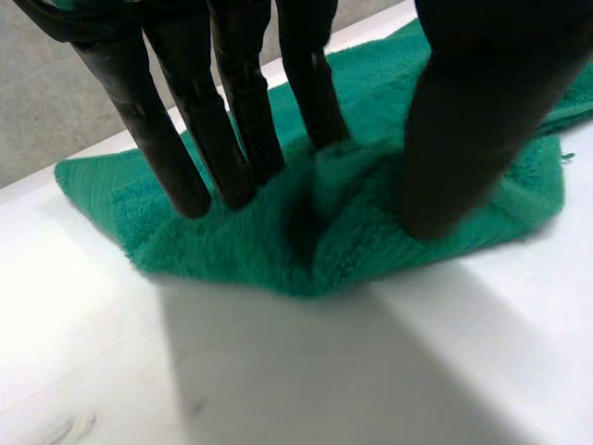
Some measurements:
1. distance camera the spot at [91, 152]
Around 56.2 cm.
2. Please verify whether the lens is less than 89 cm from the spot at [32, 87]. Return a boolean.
True
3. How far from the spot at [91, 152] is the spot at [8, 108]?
Around 12.4 cm.
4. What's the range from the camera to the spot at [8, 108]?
Around 53.0 cm.
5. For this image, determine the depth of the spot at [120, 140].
Around 56.4 cm.
